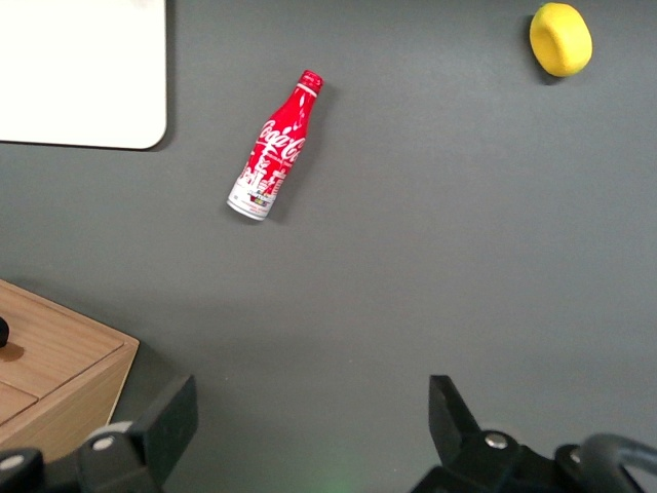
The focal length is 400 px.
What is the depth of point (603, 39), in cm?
47.8
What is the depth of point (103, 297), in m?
0.55
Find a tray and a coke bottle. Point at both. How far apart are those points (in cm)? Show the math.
Tray: at (83, 72), depth ≈ 50.3 cm
Coke bottle: at (273, 150), depth ≈ 46.3 cm
Difference across the image ≈ 27.4 cm
Depth difference = 50.3 − 46.3 = 4.0 cm
Total distance = √(difference across the image² + depth difference²) = √(27.4² + 4.0²) = 27.7 cm
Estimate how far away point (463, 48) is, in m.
0.48
